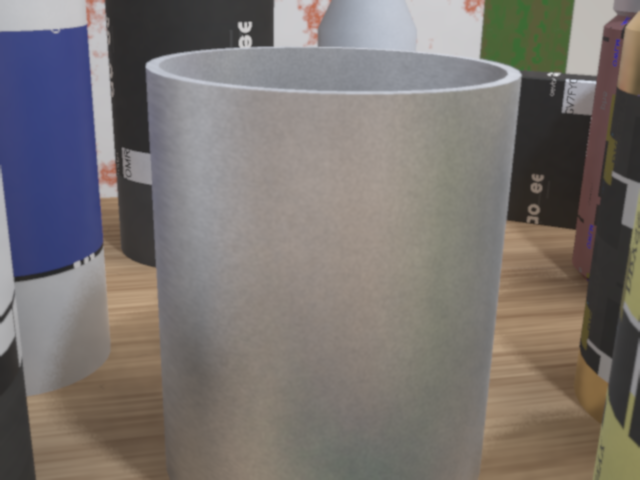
[request] Tell me which of the surface at (154, 28) and the mug at (328, 259) is more distant from the lens. Format: JSON
[reply] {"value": "surface at (154, 28)"}
[request] Of the surface at (202, 318) and the surface at (92, 139), is the latter farther from the camera? Format: JSON
[reply] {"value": true}
[request] the depth at the surface at (116, 49) (centimetres)? Round it. Format: JSON
[reply] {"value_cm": 34}
[request] What's the z-distance of the surface at (188, 211) from the camera (centimetres)? Round it. Format: JSON
[reply] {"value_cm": 17}
